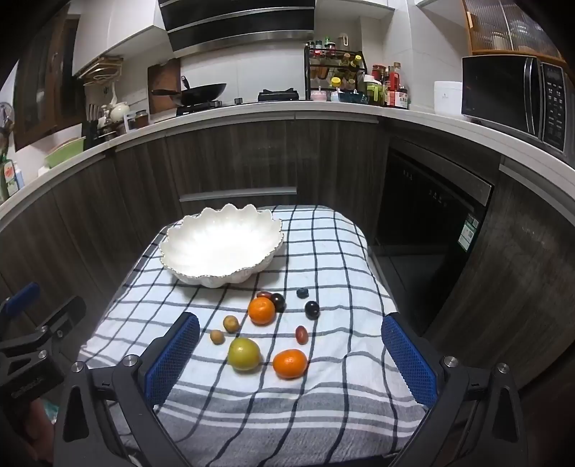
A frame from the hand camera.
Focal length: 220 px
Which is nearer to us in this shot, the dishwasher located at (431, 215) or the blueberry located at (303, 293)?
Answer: The blueberry
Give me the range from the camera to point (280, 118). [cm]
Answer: 77.9 cm
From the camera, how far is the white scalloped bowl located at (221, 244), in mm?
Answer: 537 mm
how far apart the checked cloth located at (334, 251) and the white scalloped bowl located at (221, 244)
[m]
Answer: 0.276 m
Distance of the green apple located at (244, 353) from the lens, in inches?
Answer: 10.3 in
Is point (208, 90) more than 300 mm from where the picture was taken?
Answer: Yes
